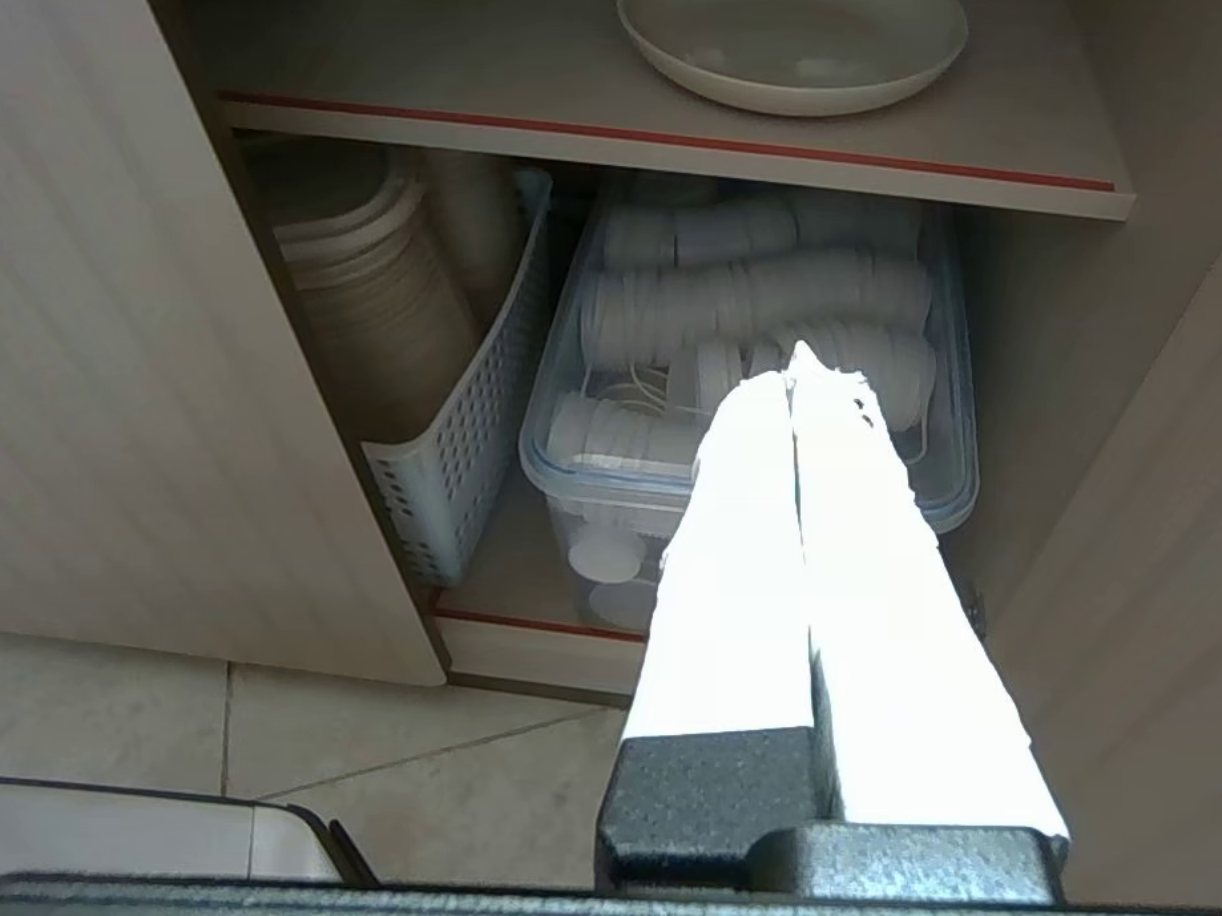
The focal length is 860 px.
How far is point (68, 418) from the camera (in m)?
0.47
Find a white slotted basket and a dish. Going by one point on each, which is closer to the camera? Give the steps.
White slotted basket: pixel (442, 472), depth ≈ 63.5 cm
Dish: pixel (790, 36), depth ≈ 51.7 cm
Compare the depths: 51.7 < 63.5
Closer: dish
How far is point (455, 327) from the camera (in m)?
0.64
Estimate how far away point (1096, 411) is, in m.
0.44
